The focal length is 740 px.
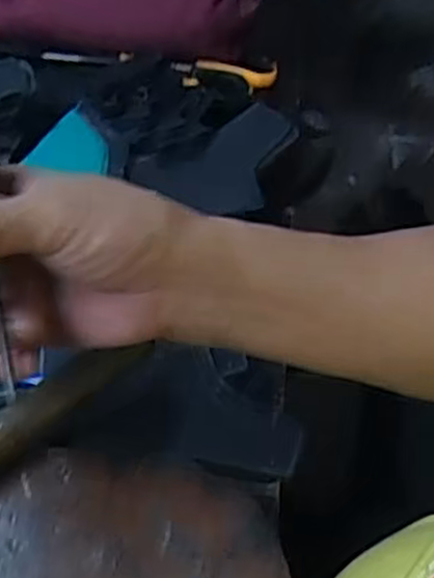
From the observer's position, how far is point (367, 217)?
1.67 meters

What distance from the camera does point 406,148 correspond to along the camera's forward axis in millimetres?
1781

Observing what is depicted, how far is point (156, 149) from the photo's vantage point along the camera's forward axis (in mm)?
503

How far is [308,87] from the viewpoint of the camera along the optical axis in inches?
73.61

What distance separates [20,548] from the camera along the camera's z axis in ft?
1.06

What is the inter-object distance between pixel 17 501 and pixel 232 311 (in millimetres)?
136

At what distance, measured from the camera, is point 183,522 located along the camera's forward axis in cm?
34.0

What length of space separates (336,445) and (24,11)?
16.35 inches

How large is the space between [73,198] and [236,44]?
373 millimetres

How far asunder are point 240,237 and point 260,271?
0.02 metres

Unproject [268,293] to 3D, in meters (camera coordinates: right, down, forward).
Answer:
(0.022, 0.002, 0.321)

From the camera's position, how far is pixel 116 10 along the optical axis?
1.960 ft

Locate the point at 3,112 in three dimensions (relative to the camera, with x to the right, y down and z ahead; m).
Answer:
(-0.133, -0.109, 0.470)

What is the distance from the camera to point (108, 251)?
0.28m

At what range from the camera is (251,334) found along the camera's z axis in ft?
1.08

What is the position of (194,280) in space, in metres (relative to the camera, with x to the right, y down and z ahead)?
(-0.009, -0.003, 0.308)
